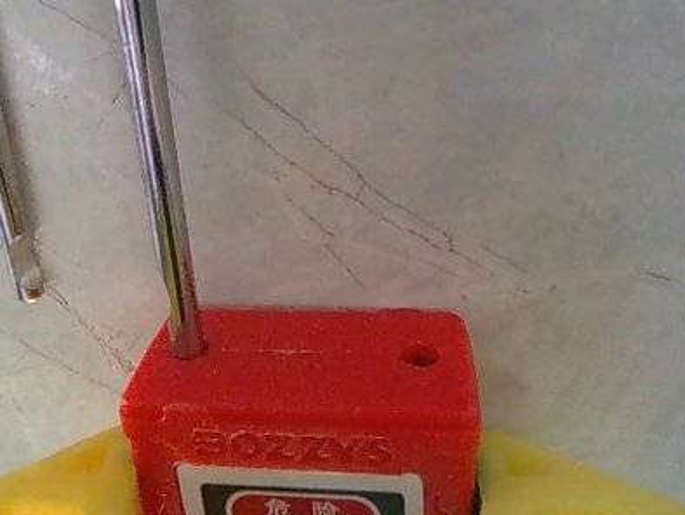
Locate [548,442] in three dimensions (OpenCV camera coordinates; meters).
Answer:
(0.028, 0.025, 0.095)

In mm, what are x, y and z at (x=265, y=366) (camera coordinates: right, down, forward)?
(-9, 12, 78)

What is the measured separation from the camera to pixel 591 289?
0.084 m

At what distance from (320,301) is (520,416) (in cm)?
3.1

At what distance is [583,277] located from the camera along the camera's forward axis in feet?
0.274

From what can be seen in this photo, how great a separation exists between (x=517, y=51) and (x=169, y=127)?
38 millimetres

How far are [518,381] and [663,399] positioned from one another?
1.8 centimetres

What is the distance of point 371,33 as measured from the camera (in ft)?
0.238

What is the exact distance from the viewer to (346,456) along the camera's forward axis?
7.3cm

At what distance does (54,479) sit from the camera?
76mm

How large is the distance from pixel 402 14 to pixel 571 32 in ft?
0.057

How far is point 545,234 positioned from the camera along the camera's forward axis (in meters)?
0.081

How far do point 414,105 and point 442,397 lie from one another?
0.104 feet

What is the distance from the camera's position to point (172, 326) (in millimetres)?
79

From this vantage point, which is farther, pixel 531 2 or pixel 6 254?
pixel 6 254

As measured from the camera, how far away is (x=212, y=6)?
73mm

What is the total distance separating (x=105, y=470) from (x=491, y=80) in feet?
0.200

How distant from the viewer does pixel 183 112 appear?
0.079 meters

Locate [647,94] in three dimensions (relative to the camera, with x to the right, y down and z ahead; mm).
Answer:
(32, -17, 73)
